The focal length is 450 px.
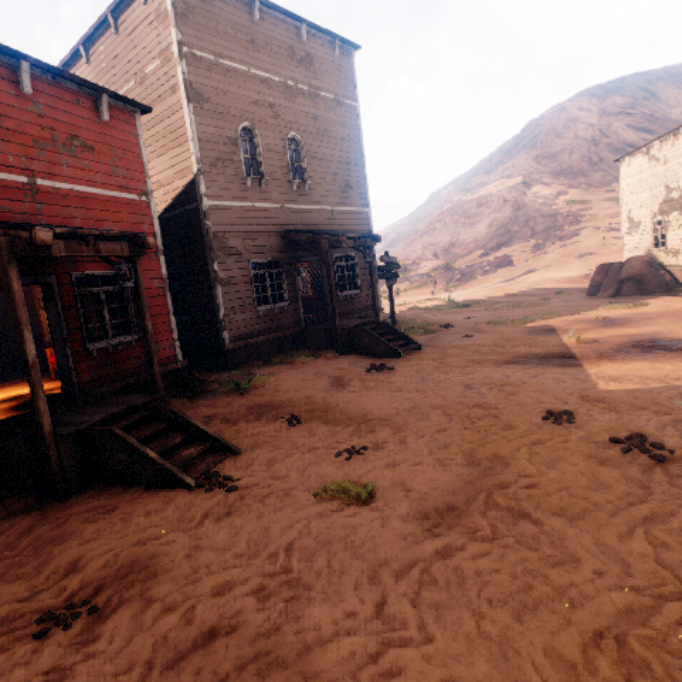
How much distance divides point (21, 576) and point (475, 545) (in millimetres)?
4466

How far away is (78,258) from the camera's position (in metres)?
8.68

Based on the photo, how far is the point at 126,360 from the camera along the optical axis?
969cm

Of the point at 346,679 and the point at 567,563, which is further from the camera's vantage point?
the point at 567,563

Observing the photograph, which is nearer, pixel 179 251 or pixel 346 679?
pixel 346 679

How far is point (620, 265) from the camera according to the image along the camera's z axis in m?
22.7

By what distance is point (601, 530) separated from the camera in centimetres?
422

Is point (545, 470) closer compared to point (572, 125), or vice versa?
point (545, 470)

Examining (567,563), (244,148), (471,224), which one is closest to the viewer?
(567,563)

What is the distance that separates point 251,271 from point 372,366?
186 inches

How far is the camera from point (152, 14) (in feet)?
39.8

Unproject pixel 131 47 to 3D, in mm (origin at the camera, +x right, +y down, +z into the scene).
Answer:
(-6193, -8632, 13013)

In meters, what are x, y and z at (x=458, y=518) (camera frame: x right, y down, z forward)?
(1.17, 1.79, 4.65)

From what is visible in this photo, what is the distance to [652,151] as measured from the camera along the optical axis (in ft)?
77.1

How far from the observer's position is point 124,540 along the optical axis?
4.84m

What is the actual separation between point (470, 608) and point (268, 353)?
37.6 ft

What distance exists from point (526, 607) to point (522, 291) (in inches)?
1182

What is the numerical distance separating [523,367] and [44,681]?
9.75m

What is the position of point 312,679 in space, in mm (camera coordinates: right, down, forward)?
(-193, 2222, 2968)

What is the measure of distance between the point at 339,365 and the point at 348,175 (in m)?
8.55

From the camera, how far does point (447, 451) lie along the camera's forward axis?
6282 mm

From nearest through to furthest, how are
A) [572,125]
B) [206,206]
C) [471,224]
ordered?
1. [206,206]
2. [471,224]
3. [572,125]

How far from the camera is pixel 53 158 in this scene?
327 inches
